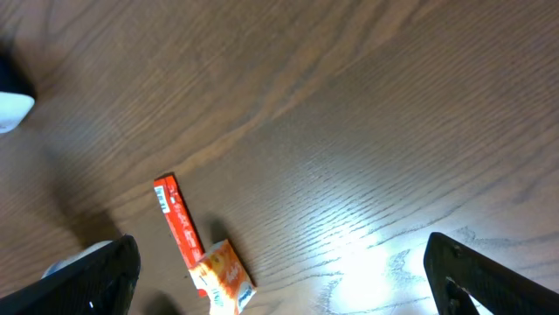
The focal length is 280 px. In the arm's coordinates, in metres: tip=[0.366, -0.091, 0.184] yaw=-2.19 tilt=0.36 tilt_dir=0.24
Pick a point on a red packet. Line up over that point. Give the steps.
Red packet: at (173, 206)
Spot straight below the gripper: (333, 154)
Offset right in the picture ≈ -0.185 m
Offset up in the picture ≈ -0.072 m
Picture right, in the arm's axes = (cos(yaw), sin(yaw)) = (cos(-2.19), sin(-2.19)) = (-0.580, -0.814)
Picture up, in the arm's axes = (-sin(yaw), cos(yaw)) = (0.814, -0.580)
Move = offset right × picture right + offset up × picture up = -0.185 × (-0.580, -0.814) + (-0.072) × (0.814, -0.580) = (0.049, 0.192) m
New position = tip + move = (0.366, -0.091) + (0.049, 0.192) = (0.415, 0.101) m
Distance to move = √(0.049² + 0.192²) = 0.198 m
Already lined up (within 0.02 m)? 0.198 ≥ 0.02, so no
